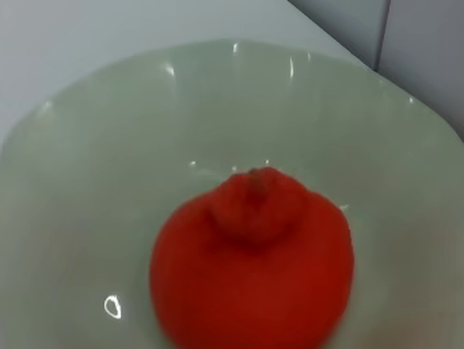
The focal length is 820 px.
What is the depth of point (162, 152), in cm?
40.0
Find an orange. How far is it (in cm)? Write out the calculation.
Location: (253, 270)
Edges: (164, 222), (337, 322)
Size in pixels = sqrt((337 - 164)^2 + (322 - 222)^2) = 200 px
Real size: about 8.1 cm
Distance = focal length * real size / size in pixels = 820 * 8.1 / 200 = 33.2 cm
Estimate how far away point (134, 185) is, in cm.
39.4
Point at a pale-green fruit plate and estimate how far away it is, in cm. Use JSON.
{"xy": [73, 162], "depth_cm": 37.4}
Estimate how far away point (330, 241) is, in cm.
32.9
